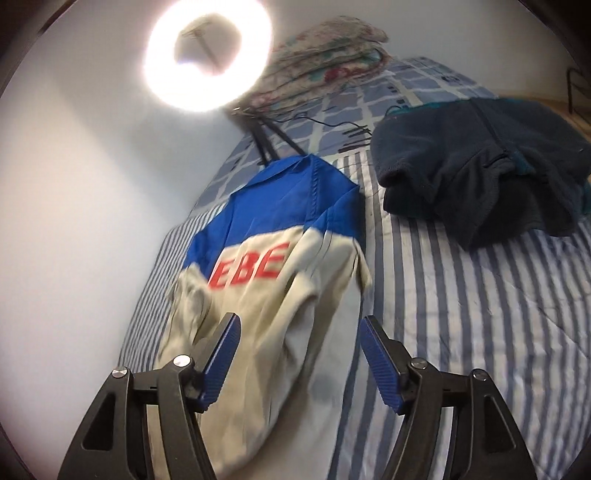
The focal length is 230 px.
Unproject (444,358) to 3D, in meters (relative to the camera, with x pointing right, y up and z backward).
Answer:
(0.122, -0.087, -0.147)

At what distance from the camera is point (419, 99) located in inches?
17.86

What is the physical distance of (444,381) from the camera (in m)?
0.061

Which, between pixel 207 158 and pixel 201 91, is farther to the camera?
pixel 207 158

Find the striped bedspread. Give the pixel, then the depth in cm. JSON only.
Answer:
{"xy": [462, 314], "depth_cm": 16.0}

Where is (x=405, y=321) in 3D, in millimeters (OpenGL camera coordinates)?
(96, -60, -182)

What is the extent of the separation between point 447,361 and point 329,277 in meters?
0.136

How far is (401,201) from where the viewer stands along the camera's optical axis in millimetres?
221

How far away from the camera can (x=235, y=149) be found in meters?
0.805

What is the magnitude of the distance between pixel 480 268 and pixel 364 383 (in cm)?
15.6

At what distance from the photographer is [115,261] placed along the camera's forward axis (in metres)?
0.419

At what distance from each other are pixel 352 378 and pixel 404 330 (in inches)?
2.46

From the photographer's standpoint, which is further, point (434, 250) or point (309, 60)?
point (309, 60)

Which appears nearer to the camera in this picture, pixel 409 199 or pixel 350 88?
pixel 409 199

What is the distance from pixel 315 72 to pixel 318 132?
417 mm

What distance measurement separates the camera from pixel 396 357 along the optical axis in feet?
0.246

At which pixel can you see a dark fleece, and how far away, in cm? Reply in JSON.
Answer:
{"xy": [477, 166], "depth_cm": 15.9}

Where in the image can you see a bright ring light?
[207,55]

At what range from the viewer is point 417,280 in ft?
0.655

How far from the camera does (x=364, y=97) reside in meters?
0.606
